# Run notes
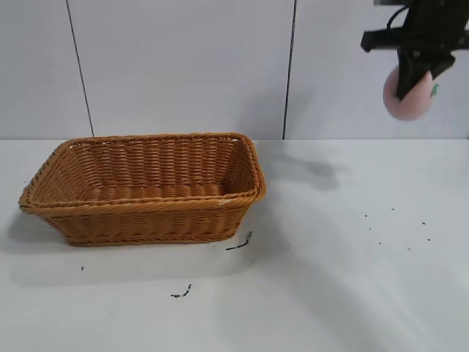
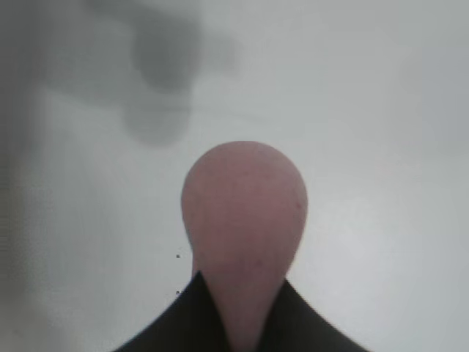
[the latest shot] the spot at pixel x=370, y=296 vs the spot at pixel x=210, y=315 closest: spot at pixel x=210, y=315
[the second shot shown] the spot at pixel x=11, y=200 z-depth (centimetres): 30.0
